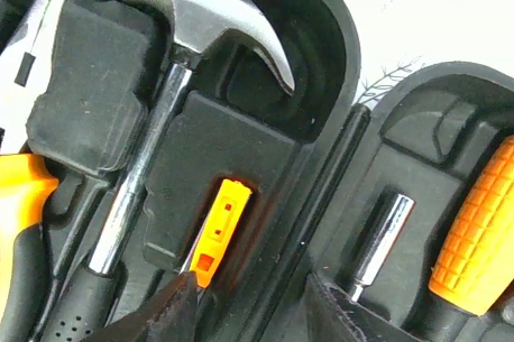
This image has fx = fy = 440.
In the photo, is the thin metal shaft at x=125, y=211 further right or further left than the thick orange handle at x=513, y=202?
Answer:
left
Hey, if I nudge the gripper 1.7 inches forward, are the fingertips going to end up short of the thin metal shaft? (yes/no)
Answer:
no
